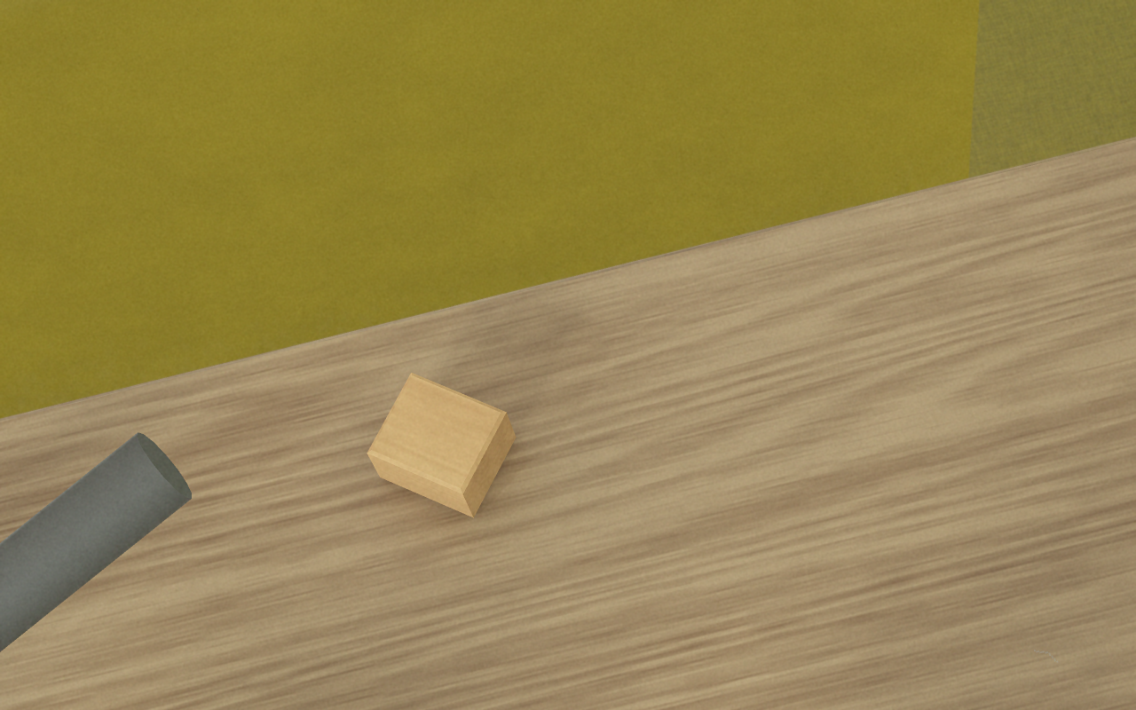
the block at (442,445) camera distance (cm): 66.2
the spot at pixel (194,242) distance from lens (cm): 129.9
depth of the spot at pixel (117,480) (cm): 61.1
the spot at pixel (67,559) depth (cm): 61.2
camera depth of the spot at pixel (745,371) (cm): 68.2
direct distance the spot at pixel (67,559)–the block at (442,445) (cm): 10.9
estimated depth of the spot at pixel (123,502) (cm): 61.0
